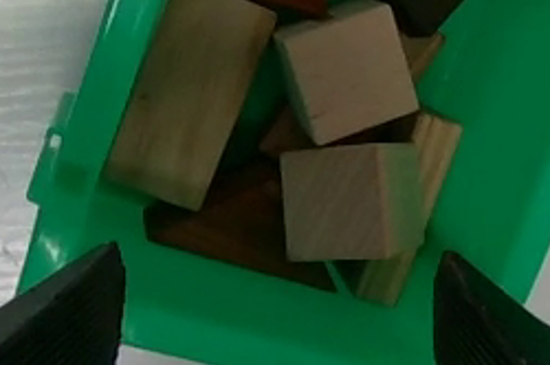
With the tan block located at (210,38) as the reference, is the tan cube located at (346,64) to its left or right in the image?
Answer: right
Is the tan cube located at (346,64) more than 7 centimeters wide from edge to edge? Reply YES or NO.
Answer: NO
